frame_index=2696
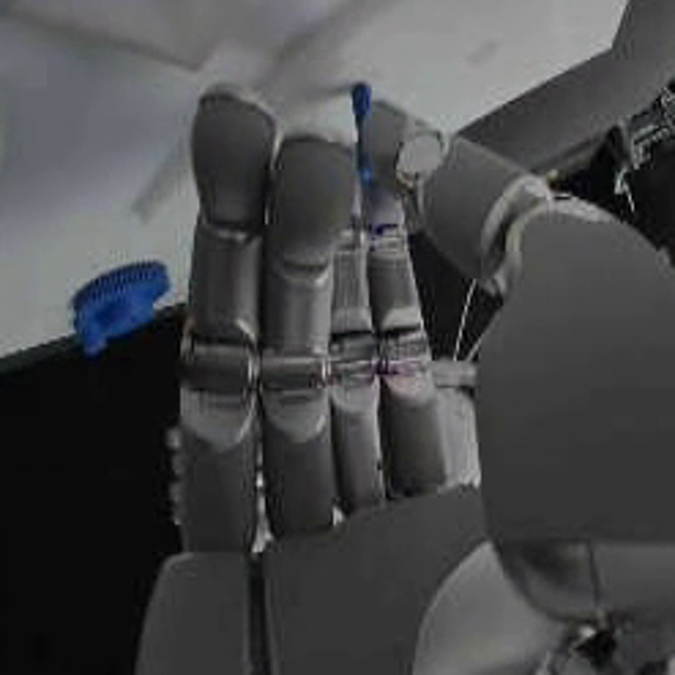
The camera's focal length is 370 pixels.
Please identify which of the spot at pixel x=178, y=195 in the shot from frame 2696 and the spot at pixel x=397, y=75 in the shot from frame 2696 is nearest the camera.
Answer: The spot at pixel x=397, y=75 in the shot from frame 2696.
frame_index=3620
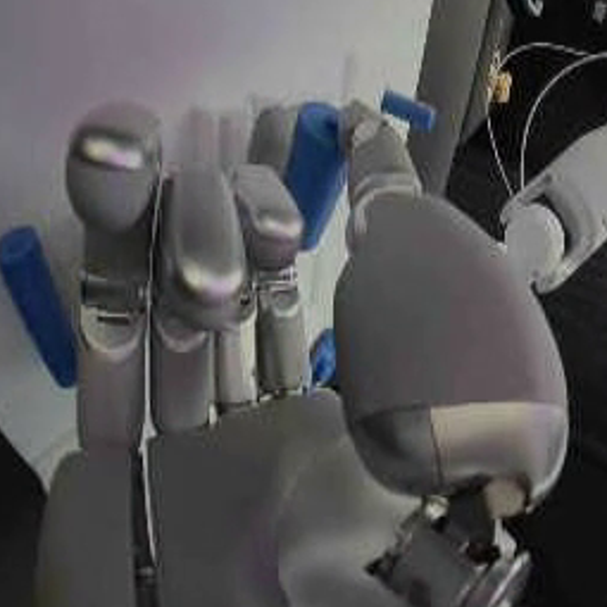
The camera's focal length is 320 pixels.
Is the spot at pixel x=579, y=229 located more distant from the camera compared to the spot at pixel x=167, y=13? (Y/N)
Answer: Y.
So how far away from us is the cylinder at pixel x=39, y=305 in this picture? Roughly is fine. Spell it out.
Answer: Eight centimetres.
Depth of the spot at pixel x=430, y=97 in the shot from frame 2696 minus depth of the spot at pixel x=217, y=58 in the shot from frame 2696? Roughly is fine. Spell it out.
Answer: Seven centimetres.
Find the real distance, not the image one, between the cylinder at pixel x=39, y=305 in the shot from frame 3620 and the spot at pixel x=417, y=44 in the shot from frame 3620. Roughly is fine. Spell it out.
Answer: Thirty-four centimetres.
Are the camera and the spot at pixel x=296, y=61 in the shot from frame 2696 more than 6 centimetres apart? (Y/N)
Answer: Y.
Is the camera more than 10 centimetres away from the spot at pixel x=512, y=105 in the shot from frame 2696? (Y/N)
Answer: Y.
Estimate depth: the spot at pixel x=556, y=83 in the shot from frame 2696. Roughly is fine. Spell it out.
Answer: Twenty centimetres.
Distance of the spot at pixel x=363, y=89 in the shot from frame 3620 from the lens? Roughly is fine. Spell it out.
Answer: Twenty-one centimetres.
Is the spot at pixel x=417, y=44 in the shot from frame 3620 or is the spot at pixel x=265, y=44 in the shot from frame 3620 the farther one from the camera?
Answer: The spot at pixel x=417, y=44 in the shot from frame 3620.
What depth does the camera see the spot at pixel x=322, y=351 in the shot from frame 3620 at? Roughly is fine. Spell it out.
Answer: Thirty-four centimetres.
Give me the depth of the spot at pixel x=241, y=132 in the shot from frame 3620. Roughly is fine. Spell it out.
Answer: Fourteen centimetres.
